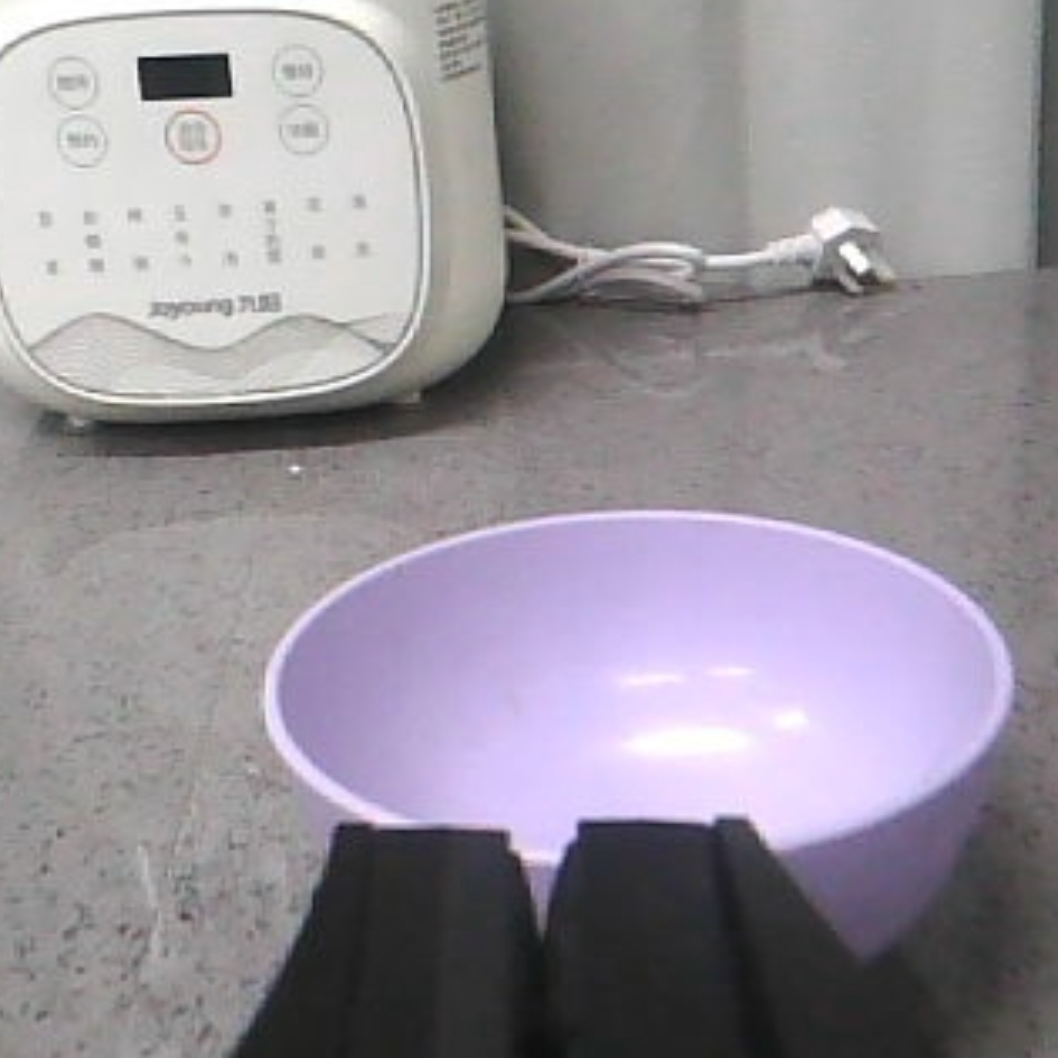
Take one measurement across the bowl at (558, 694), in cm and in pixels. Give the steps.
Physical span ≈ 12.8 cm
Edge pixels: (277, 650), (987, 763)
Span in the image = √((987 - 277)² + (763 - 650)²) = 719 px
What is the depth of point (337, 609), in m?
0.33
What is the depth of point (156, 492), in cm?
56.0
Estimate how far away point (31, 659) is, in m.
0.45
